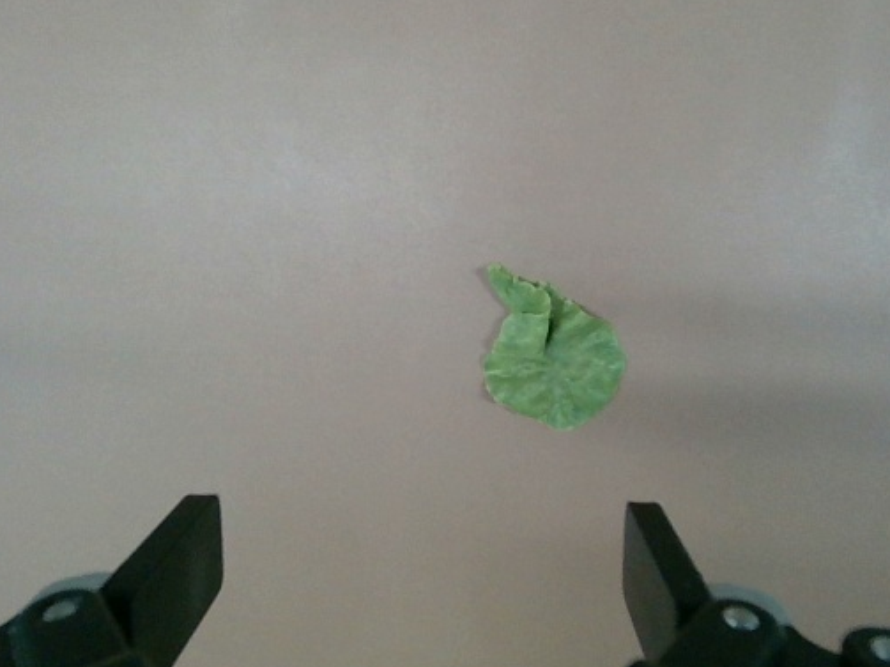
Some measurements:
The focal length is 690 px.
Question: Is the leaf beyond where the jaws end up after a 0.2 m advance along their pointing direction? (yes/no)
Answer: yes

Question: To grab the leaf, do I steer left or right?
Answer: right

